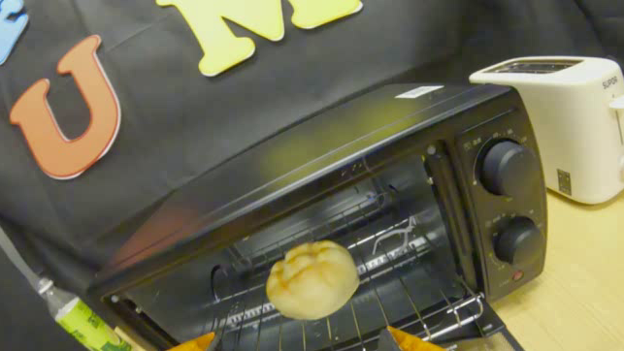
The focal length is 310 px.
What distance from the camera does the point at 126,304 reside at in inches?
7.08

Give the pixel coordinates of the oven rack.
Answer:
(341, 335)

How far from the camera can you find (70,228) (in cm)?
52.7

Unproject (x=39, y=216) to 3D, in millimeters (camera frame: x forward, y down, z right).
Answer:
(511, 81, -636)

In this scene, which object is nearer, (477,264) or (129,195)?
(477,264)

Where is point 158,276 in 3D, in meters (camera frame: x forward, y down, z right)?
(0.171, 0.071, -0.097)

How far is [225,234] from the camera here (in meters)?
0.163

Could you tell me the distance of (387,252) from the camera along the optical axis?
0.949ft

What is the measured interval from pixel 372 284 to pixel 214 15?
61.3 centimetres

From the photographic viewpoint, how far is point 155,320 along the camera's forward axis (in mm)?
197

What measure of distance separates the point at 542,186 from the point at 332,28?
1.687 ft

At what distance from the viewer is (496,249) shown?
0.582 ft

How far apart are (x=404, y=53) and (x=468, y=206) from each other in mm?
492

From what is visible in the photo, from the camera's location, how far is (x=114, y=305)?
17.4 centimetres

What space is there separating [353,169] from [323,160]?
25 millimetres

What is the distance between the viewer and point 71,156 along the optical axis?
51.5 centimetres

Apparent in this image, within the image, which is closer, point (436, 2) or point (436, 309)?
point (436, 309)
